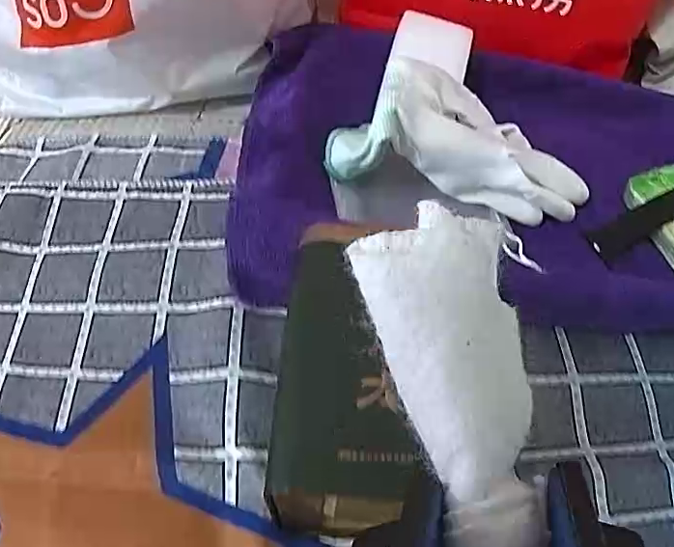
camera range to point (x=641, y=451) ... 260 mm
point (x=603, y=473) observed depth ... 253 mm
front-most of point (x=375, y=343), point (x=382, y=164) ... point (x=375, y=343)
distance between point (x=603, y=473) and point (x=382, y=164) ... 200 mm
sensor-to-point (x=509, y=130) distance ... 345 mm
